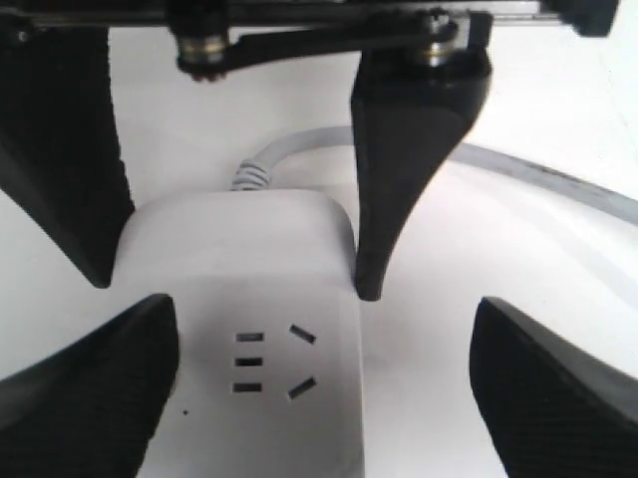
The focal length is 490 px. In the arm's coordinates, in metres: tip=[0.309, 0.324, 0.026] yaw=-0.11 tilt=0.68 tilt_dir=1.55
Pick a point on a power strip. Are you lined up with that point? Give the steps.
Power strip: pixel (250, 259)
Going straight down, the gripper lands at: (325, 357)
Offset right in the picture ≈ -0.022 m
Offset up in the picture ≈ 0.027 m
Picture right, in the arm's axes = (cos(yaw), sin(yaw)) = (cos(-0.11), sin(-0.11)) = (0.994, -0.110)
Picture up, in the arm's axes = (-sin(yaw), cos(yaw)) = (0.110, 0.994)
Move = offset right × picture right + offset up × picture up = -0.022 × (0.994, -0.110) + 0.027 × (0.110, 0.994) = (-0.019, 0.029) m
Goal = tip + move = (0.309, 0.324) + (-0.019, 0.029) = (0.290, 0.353) m
Length of the move = √((-0.019)² + 0.029²) = 0.035 m
Lined up (within 0.02 m)? 0.035 ≥ 0.02, so no
